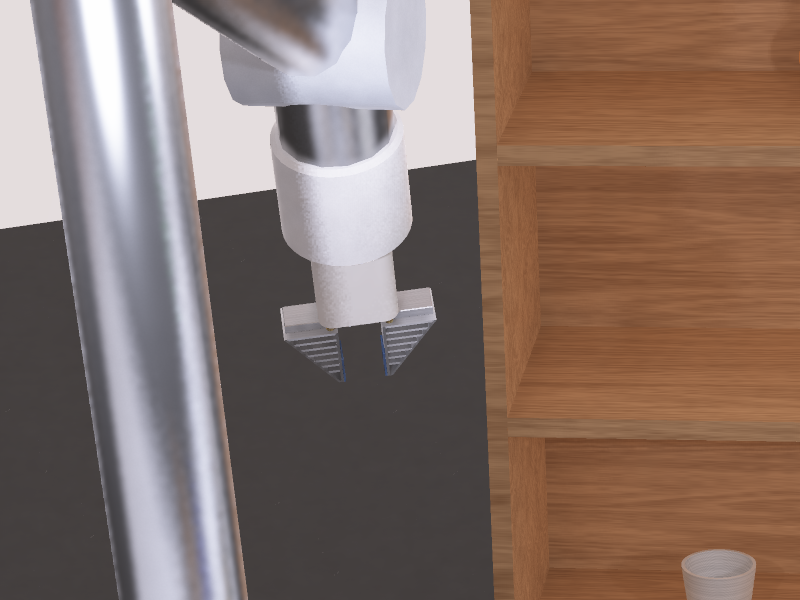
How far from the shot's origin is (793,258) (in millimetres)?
3016

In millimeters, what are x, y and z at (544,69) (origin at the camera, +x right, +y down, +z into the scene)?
(132, -210, 2995)

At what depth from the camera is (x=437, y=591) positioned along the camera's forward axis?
436.4cm

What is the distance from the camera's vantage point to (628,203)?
302.4 cm

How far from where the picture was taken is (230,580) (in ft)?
5.300

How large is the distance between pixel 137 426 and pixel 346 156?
283 mm

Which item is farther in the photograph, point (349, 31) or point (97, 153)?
point (349, 31)

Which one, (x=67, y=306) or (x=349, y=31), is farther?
(x=67, y=306)

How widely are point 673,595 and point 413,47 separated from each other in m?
1.395

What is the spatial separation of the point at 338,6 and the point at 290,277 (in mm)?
3938

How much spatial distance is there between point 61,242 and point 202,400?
14.246 feet

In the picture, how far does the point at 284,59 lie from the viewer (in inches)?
67.00

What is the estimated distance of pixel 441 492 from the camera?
468.8cm

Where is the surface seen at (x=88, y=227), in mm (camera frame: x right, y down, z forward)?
(-144, -33, 1517)

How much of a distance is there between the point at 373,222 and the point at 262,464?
302.1cm

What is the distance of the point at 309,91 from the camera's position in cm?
175.0

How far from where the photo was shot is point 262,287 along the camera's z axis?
5587 mm

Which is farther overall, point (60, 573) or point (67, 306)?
point (67, 306)

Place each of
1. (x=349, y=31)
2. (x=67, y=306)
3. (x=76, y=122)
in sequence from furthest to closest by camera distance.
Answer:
(x=67, y=306)
(x=349, y=31)
(x=76, y=122)

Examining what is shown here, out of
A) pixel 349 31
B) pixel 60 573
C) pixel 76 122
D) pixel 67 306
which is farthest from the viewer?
pixel 67 306

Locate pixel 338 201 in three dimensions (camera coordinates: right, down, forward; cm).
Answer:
(-3.4, -5.4, 180.4)

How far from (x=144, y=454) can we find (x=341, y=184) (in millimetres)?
281

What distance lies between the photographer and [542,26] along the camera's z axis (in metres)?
2.982
